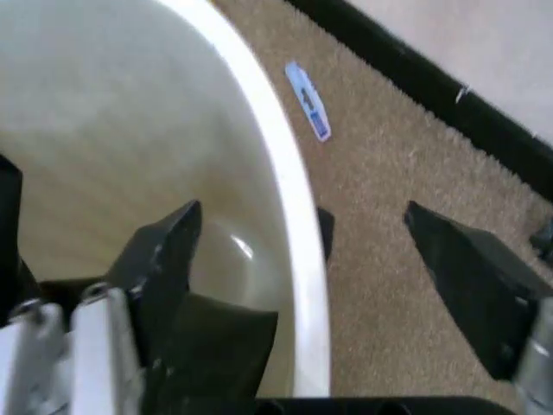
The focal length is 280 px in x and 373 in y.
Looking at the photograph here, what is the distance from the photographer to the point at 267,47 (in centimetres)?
42.9

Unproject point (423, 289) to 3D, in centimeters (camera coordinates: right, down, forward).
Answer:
(17.7, 7.1, 32.8)

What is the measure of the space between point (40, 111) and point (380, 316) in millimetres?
344

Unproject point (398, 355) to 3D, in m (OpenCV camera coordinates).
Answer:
(0.143, 0.125, 0.317)

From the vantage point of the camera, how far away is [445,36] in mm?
304

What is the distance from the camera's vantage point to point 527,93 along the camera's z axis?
0.912 ft

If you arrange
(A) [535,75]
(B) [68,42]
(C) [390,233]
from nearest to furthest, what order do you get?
(B) [68,42], (A) [535,75], (C) [390,233]

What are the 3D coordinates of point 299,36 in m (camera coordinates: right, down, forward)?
(0.039, -0.196, 0.425)

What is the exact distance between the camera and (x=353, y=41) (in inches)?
15.53

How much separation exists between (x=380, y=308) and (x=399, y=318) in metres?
0.022

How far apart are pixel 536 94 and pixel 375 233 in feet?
0.611

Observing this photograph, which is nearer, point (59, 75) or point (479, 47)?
point (59, 75)

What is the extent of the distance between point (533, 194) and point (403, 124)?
0.521 ft

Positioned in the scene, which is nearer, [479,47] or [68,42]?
[68,42]

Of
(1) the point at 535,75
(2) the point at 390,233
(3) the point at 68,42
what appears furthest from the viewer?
(2) the point at 390,233

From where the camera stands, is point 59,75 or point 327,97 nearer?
point 59,75

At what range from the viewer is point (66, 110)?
0.180m

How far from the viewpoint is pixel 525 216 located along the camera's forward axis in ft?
1.064

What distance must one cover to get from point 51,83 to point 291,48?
0.326 metres

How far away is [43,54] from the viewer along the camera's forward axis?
15.6cm

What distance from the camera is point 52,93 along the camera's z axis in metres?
0.171

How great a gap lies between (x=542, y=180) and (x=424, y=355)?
0.201 metres

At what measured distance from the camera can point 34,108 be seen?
0.566 ft
